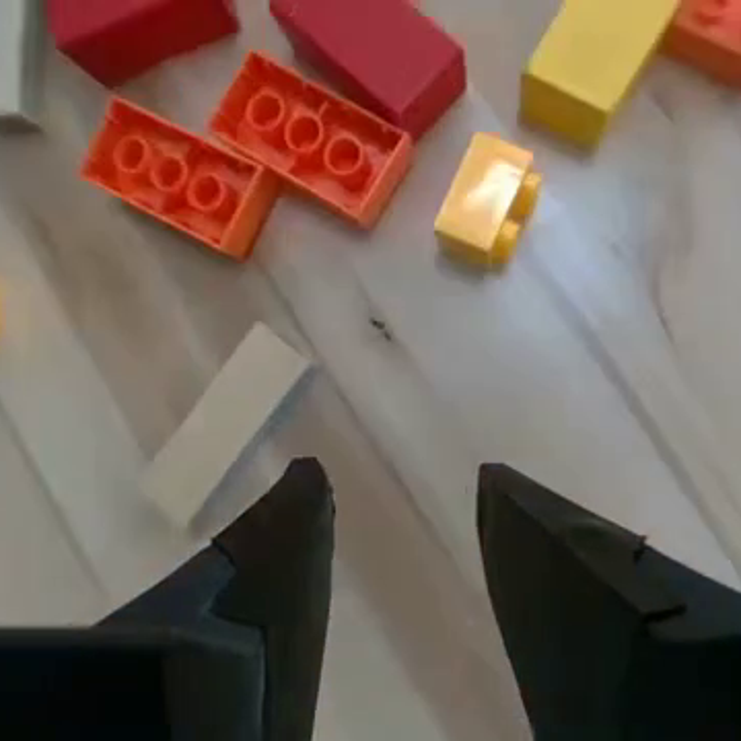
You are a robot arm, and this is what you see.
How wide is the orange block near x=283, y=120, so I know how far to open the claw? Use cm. 3.1 cm
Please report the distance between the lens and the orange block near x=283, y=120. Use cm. 22.3 cm
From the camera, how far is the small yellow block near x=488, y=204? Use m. 0.200 m
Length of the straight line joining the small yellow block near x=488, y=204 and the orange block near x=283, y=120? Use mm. 76 mm
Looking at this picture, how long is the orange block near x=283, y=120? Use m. 0.066 m
